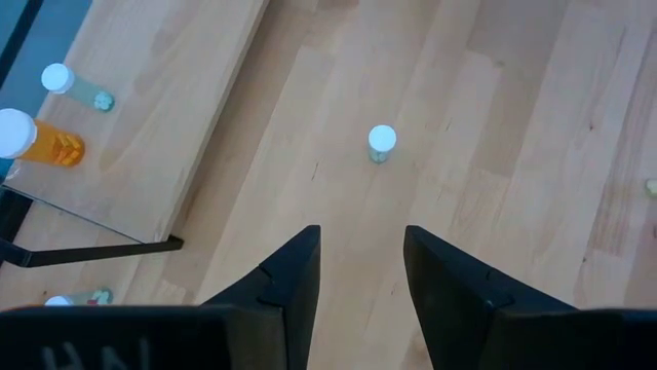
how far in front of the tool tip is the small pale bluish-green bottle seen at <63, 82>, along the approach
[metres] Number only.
0.225
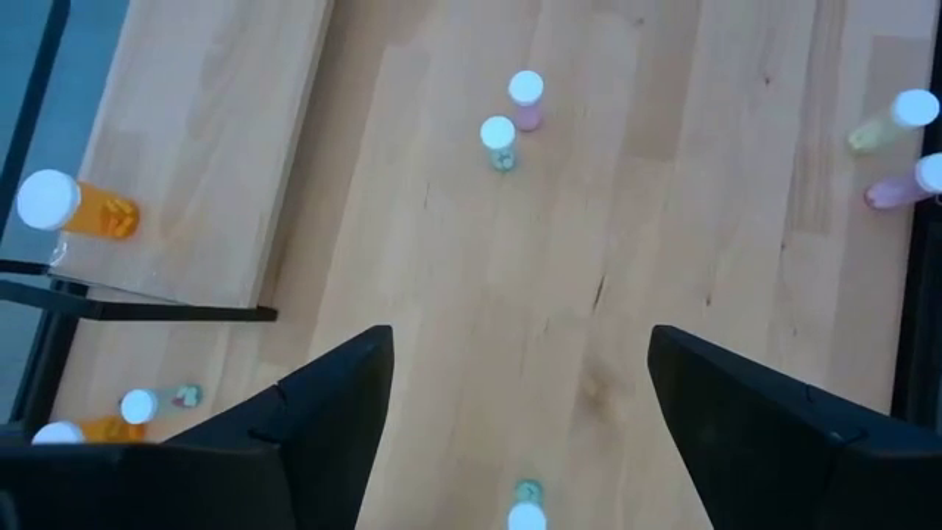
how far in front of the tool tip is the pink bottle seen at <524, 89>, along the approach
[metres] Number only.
0.303
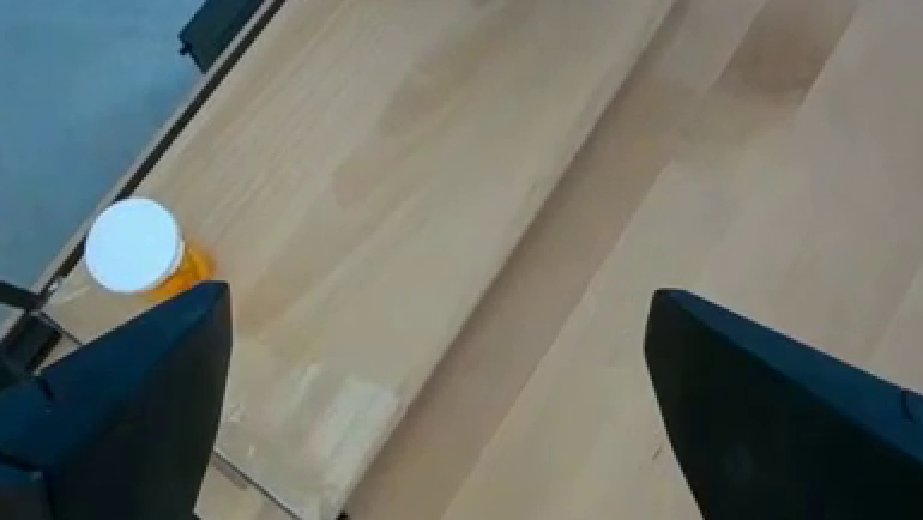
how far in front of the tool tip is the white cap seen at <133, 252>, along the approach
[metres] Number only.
0.236
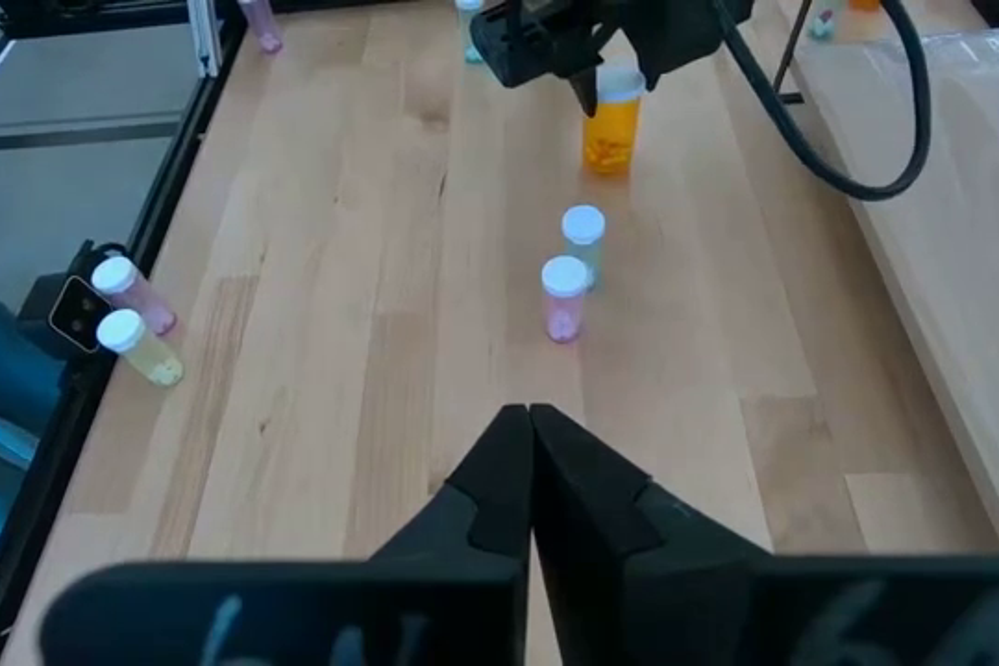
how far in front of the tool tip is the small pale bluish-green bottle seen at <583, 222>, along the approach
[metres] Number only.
0.277
